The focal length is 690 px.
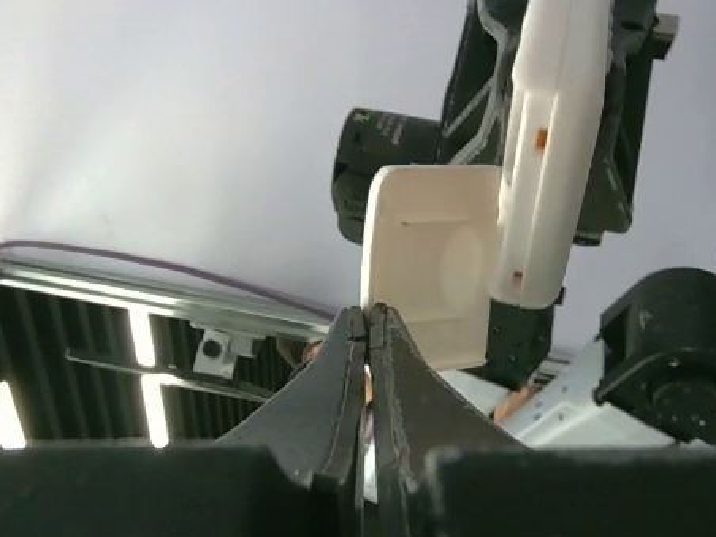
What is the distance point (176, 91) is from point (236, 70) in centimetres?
7.9

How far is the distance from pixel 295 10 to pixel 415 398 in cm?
63.4

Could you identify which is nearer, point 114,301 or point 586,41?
point 586,41

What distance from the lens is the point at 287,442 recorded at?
78mm

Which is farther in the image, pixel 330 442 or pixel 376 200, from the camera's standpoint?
pixel 376 200

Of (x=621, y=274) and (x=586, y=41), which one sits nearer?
(x=586, y=41)

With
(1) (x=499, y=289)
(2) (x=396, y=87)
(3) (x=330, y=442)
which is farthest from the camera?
(2) (x=396, y=87)

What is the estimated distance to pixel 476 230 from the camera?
14.8 cm

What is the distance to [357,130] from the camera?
0.331m

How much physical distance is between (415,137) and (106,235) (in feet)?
2.164

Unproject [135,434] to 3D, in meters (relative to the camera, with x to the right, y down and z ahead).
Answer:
(-1.112, 0.830, 3.486)

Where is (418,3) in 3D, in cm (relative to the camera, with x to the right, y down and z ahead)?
(5.7, -24.7, 62.6)

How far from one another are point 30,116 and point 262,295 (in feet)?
1.145

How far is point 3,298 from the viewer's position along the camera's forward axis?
2568 millimetres

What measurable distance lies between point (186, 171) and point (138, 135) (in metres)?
0.068

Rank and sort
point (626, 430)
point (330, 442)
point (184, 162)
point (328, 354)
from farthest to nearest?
point (184, 162) > point (626, 430) > point (328, 354) > point (330, 442)

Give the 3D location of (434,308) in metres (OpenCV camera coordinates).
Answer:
(0.017, 0.009, 0.152)

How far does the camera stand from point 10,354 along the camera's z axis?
2641 millimetres

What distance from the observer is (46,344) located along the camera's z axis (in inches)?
110.48

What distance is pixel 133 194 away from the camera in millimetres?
836

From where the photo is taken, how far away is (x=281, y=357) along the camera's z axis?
2.851 feet

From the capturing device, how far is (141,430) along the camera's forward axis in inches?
138.54

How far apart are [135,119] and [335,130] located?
0.238 metres
